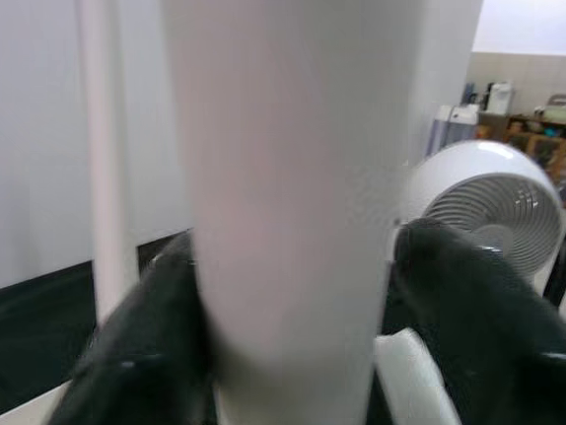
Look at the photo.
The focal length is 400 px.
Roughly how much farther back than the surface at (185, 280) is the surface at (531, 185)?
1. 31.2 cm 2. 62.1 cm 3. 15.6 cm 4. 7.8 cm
2. 62.1 cm
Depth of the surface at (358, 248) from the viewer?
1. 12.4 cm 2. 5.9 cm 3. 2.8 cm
2. 5.9 cm
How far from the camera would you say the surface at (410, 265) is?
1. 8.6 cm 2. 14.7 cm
1. 8.6 cm
